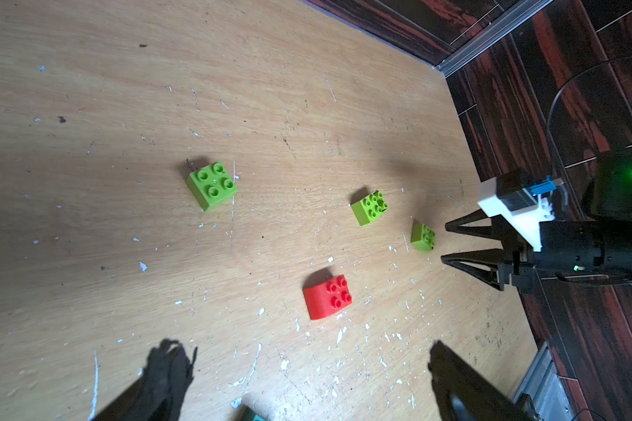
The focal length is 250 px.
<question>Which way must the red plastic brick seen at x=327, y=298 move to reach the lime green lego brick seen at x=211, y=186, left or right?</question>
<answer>Left</answer>
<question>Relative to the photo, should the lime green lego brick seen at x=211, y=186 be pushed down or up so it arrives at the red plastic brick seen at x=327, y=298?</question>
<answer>Down</answer>
